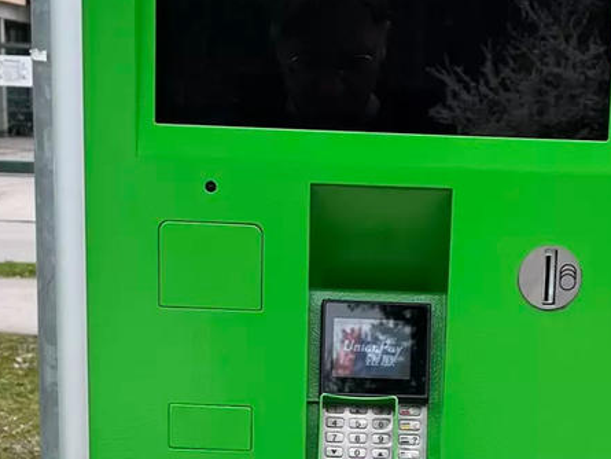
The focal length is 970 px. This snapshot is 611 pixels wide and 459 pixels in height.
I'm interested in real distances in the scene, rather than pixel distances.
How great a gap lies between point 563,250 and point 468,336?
0.67 feet

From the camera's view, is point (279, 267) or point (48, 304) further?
point (48, 304)

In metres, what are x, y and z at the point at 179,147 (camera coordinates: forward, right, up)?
(1.56, -0.20, 0.13)

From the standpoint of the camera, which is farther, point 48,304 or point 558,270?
point 48,304

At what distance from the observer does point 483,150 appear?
1.54 m

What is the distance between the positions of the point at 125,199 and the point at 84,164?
9 cm

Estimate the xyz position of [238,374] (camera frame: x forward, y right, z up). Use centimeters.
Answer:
(159, -11, -24)

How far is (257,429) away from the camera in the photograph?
63.0 inches

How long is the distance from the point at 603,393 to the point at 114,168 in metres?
0.86

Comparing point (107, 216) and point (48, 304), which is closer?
point (107, 216)

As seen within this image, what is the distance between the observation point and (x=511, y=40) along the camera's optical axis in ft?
5.04

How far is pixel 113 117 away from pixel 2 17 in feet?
59.3

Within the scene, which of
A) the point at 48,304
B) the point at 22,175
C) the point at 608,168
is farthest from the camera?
the point at 22,175

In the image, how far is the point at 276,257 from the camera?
5.11ft

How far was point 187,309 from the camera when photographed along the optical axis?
1.58 meters

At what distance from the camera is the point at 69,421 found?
163 centimetres

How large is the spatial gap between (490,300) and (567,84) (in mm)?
365

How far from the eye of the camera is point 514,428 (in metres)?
1.57

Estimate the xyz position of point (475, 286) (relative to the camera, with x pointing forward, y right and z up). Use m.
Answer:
(1.54, 0.27, -0.09)

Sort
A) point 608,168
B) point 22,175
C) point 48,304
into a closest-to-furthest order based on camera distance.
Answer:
point 608,168 → point 48,304 → point 22,175

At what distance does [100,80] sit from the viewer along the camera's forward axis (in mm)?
1546

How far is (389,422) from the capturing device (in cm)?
165

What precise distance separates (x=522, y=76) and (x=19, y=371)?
441cm
